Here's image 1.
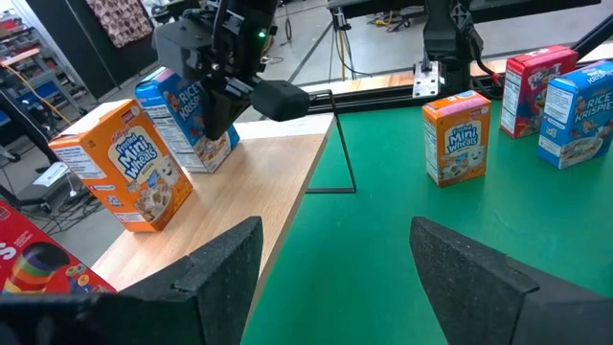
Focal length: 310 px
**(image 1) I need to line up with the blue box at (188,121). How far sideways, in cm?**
left by 15.2 centimetres

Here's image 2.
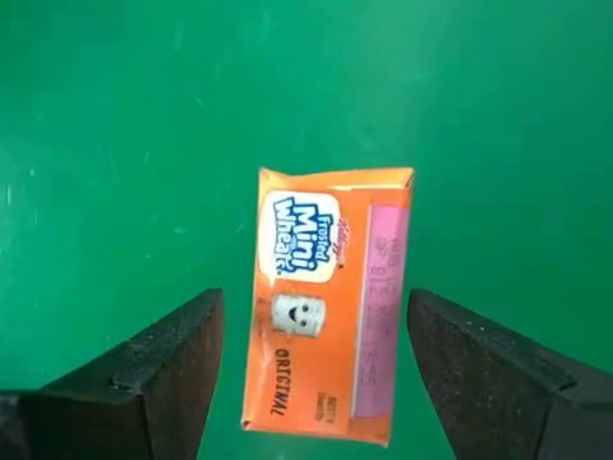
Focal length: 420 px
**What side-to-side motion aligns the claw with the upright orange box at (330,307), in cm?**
right by 0.3 centimetres

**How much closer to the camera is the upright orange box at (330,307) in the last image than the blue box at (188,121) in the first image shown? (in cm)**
25.2 centimetres

